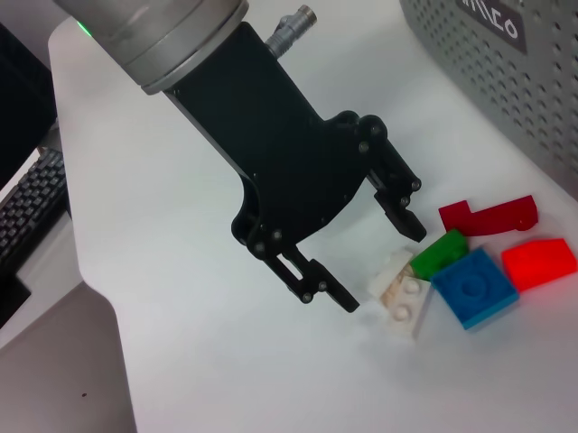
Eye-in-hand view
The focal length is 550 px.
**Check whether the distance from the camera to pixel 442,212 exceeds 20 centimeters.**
yes

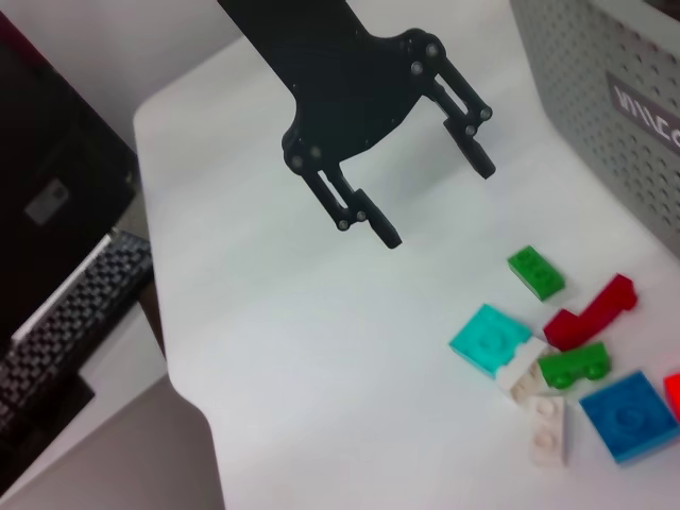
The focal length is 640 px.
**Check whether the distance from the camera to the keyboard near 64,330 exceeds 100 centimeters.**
no

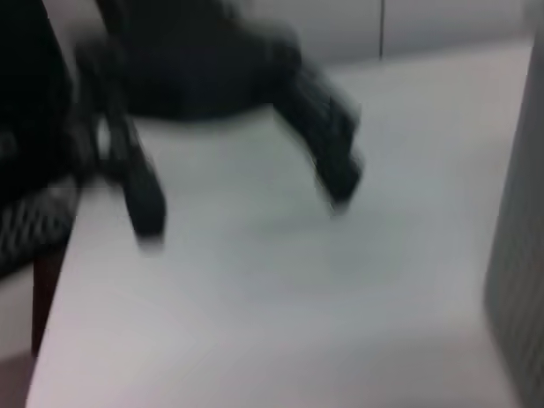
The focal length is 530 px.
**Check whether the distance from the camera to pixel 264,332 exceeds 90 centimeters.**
no

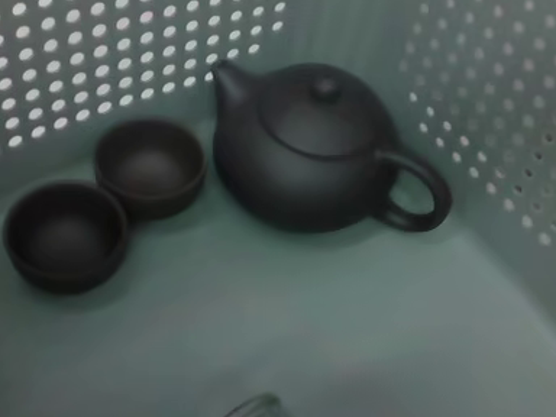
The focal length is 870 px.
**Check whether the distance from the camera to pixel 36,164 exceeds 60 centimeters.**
no

